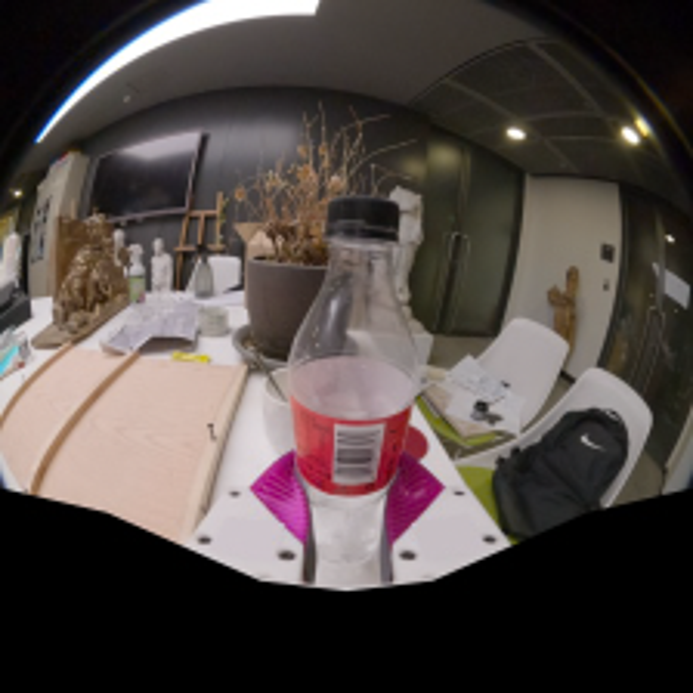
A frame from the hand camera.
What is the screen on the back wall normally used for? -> It is normally used for showing videos, images or presentations.
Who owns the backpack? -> The photo doesn't show who owns the backpack, so I can't tell.
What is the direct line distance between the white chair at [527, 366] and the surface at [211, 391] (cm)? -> 114.4
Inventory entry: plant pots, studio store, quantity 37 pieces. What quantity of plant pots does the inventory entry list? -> 37 pieces
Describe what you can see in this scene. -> A clear plastic bottle with a black cap and a red label is in front of the camera, above a white table. Behind it are a potted plant with dry branches, a brown sculpture and some wooden boards. White chairs stand on the right, one with a black backpack on it, and a screen hangs on the dark wall at the back.
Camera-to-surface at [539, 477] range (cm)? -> 49.1
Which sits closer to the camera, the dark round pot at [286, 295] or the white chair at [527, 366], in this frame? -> dark round pot
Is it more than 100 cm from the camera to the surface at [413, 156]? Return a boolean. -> true
